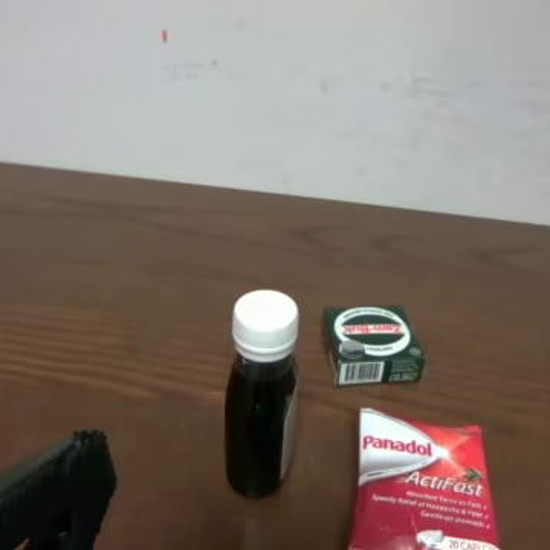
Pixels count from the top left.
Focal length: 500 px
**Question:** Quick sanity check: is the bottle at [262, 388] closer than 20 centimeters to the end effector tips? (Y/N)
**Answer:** Y

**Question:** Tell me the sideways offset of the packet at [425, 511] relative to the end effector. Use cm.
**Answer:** Right 4.3 centimeters

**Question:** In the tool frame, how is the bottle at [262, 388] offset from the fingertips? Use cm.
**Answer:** Left 3.3 centimeters, down 7.5 centimeters, forward 11.2 centimeters

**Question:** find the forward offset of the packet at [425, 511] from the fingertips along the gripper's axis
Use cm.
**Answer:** Around 9.0 centimeters

